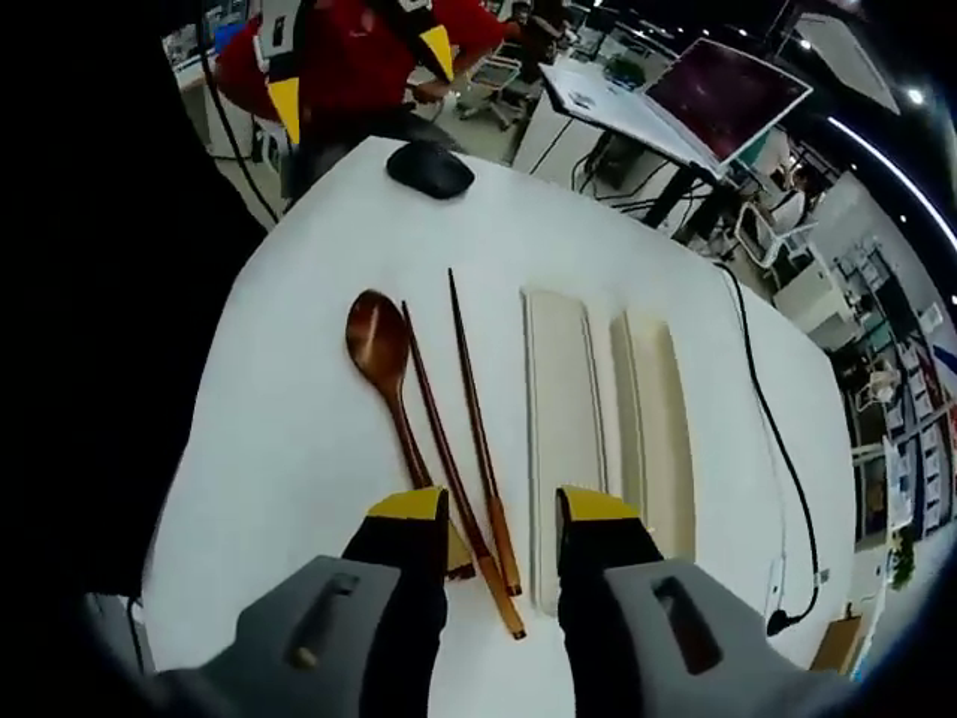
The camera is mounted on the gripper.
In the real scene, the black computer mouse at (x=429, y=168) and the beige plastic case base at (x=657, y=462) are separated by 13 inches, point to point.
